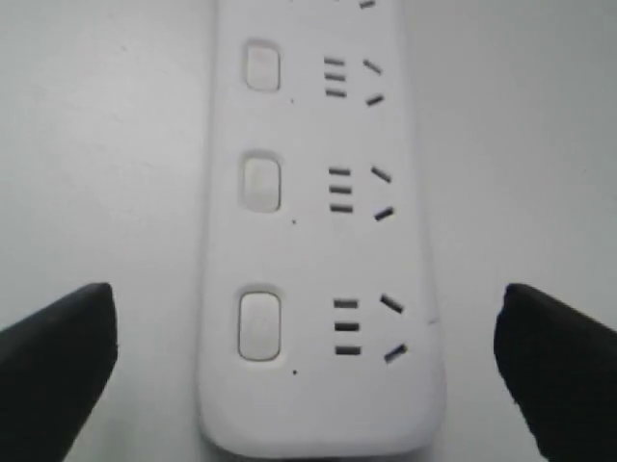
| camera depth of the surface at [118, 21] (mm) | 182 |
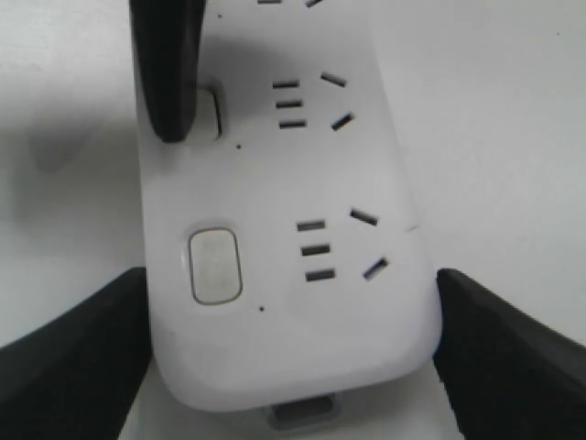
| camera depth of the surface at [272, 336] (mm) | 101 |
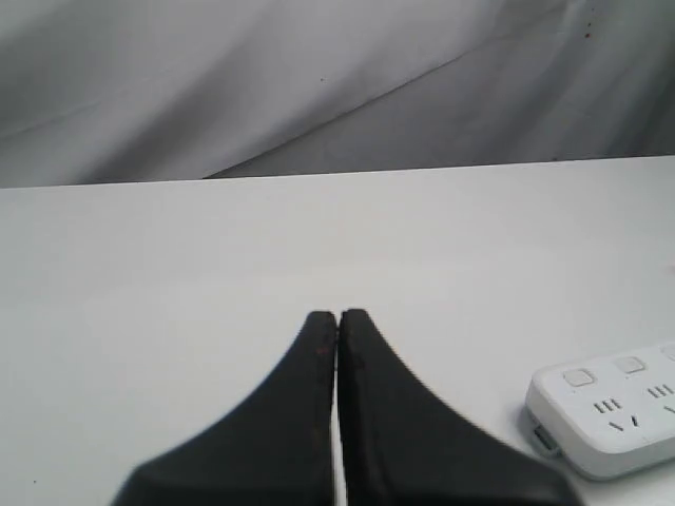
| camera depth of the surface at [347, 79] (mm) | 895 |
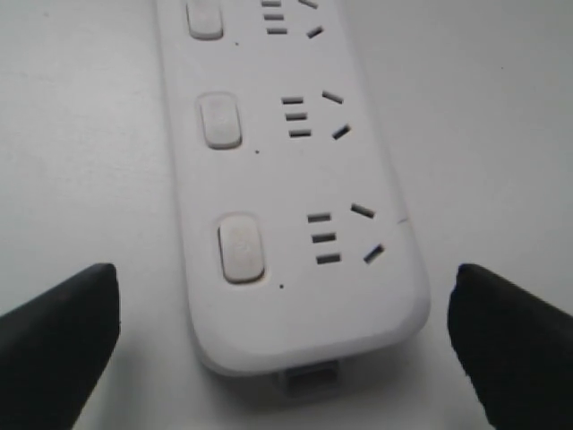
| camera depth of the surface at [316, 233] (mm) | 124 |
